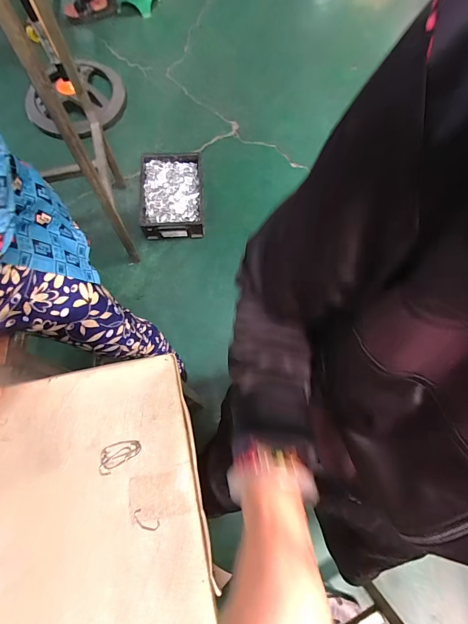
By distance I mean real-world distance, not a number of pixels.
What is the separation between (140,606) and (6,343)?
0.472 meters

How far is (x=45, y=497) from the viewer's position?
0.377m

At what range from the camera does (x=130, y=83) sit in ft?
5.145

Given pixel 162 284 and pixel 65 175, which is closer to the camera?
pixel 65 175

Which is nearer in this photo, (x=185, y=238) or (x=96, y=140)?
(x=96, y=140)

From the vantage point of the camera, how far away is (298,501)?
0.723ft

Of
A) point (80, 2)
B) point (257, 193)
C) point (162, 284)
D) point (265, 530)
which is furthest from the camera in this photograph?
point (80, 2)

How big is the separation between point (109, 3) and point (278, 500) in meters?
2.281

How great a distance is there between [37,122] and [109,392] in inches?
63.03

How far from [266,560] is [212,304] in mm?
1121

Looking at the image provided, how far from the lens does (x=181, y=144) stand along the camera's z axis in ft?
5.039

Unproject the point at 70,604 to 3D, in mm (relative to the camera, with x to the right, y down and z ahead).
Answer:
(-173, 308, 348)

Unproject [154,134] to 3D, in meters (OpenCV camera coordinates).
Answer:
(-0.360, -0.806, 1.498)

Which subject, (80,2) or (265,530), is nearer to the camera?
(265,530)

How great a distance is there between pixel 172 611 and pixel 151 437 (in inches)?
6.86

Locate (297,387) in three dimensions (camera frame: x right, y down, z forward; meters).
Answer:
(0.052, 0.062, 0.271)

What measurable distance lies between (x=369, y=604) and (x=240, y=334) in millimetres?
1116

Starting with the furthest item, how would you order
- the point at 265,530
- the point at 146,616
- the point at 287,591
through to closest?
1. the point at 146,616
2. the point at 265,530
3. the point at 287,591

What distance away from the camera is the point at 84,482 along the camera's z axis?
0.381 metres

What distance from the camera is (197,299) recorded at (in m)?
1.302

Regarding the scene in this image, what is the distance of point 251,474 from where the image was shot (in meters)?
0.234

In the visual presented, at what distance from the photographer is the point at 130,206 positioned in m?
1.405

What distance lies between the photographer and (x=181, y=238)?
1.330 meters
